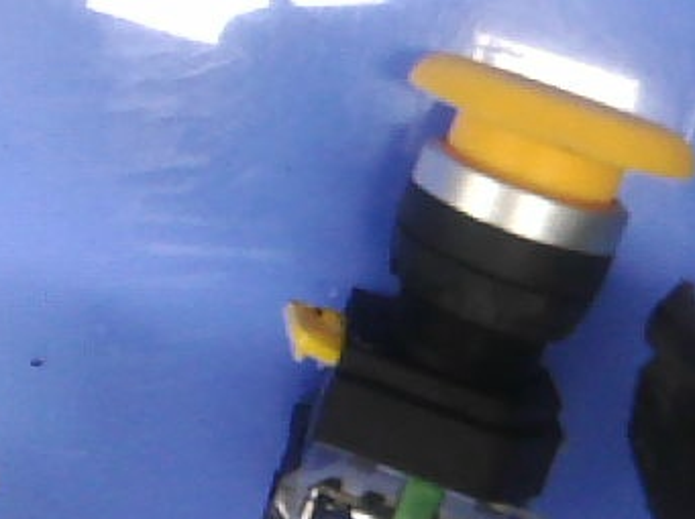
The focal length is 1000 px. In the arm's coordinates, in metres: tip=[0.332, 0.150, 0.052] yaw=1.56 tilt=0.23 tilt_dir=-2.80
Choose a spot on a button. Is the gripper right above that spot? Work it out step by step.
Button: pixel (469, 369)
Where the gripper would land: (314, 411)
Gap right in the picture ≈ 0.020 m
Gap up in the picture ≈ 0.006 m
Picture right, in the arm's axes = (cos(yaw), sin(yaw)) = (cos(1.56), sin(1.56)) = (0.011, 1.000)
Picture up, in the arm's axes = (-sin(yaw), cos(yaw)) = (-1.000, 0.011)
Move = gap right × picture right + gap up × picture up = 0.020 × (0.011, 1.000) + 0.006 × (-1.000, 0.011) = (-0.006, 0.020) m
New position = tip + move = (0.332, 0.150) + (-0.006, 0.020) = (0.326, 0.170) m
Distance to move = √((-0.006)² + 0.020²) = 0.021 m
Lined up (within 0.02 m)? 0.021 ≥ 0.02, so no
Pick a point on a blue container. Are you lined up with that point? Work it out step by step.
Blue container: pixel (64, 145)
Where the gripper would land: (314, 411)
Gap right in the picture ≈ -0.043 m
Gap up in the picture ≈ 0.032 m
Picture right, in the arm's axes = (cos(yaw), sin(yaw)) = (cos(1.56), sin(1.56)) = (0.011, 1.000)
Picture up, in the arm's axes = (-sin(yaw), cos(yaw)) = (-1.000, 0.011)
Move = gap right × picture right + gap up × picture up = -0.043 × (0.011, 1.000) + 0.032 × (-1.000, 0.011) = (-0.032, -0.043) m
New position = tip + move = (0.332, 0.150) + (-0.032, -0.043) = (0.300, 0.107) m
Distance to move = √((-0.032)² + (-0.043)²) = 0.054 m
Lined up (within 0.02 m)? 0.054 ≥ 0.02, so no
